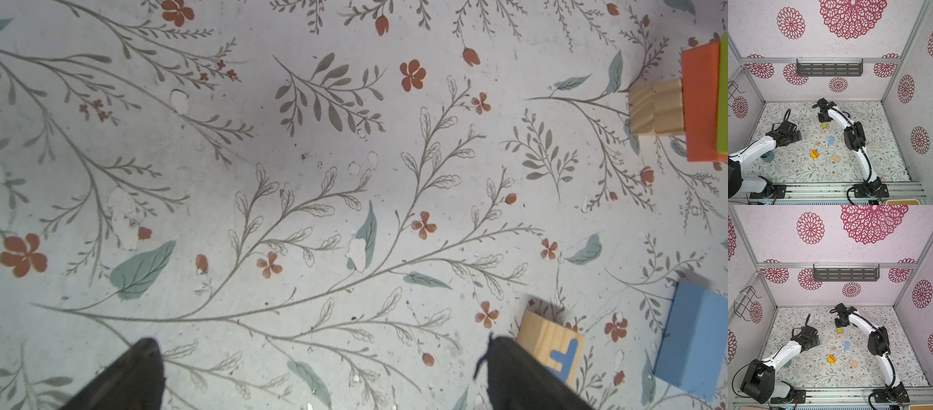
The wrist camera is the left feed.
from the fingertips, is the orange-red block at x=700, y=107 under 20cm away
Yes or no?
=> no
